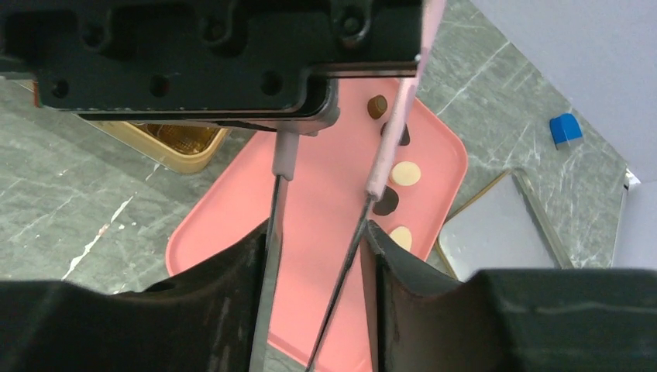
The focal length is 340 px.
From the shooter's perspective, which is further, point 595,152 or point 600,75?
point 595,152

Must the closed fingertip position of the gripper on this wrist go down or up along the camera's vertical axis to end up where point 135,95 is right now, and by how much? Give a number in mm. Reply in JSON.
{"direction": "up", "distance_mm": 36}

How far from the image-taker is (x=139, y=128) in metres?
0.24

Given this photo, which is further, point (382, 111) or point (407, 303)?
point (382, 111)

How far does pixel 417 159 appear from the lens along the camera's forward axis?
395mm

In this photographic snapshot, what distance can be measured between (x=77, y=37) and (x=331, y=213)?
0.938 ft

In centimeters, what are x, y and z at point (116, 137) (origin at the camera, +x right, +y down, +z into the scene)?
(-17.7, -3.8, 27.1)

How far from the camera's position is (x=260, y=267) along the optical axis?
4.51 inches

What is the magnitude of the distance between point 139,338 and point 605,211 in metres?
0.69

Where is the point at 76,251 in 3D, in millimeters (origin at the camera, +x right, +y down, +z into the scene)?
(-194, 50, 250)

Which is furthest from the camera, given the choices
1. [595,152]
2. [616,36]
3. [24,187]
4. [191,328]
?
[595,152]

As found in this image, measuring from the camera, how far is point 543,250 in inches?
18.24

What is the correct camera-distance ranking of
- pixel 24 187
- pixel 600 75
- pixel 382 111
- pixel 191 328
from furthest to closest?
1. pixel 600 75
2. pixel 382 111
3. pixel 24 187
4. pixel 191 328

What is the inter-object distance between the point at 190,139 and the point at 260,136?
2.51 inches

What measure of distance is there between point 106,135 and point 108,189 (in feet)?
0.15

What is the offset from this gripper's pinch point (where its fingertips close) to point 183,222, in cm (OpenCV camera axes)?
(-11.7, 1.2, 12.3)

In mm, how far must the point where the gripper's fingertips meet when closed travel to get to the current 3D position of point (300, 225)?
178

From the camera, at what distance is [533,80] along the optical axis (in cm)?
53.0

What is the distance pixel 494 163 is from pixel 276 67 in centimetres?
45.7

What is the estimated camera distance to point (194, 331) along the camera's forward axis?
2.43 inches

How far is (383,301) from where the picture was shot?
0.292 ft

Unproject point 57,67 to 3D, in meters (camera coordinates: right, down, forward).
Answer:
(-0.054, -0.023, 0.064)

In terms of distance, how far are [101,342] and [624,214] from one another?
0.76 metres

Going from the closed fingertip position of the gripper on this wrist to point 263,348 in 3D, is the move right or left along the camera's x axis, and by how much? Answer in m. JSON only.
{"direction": "left", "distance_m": 0.019}

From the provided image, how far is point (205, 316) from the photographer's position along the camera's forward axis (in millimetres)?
67

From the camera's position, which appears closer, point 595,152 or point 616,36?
point 616,36

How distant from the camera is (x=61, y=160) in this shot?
0.26 m
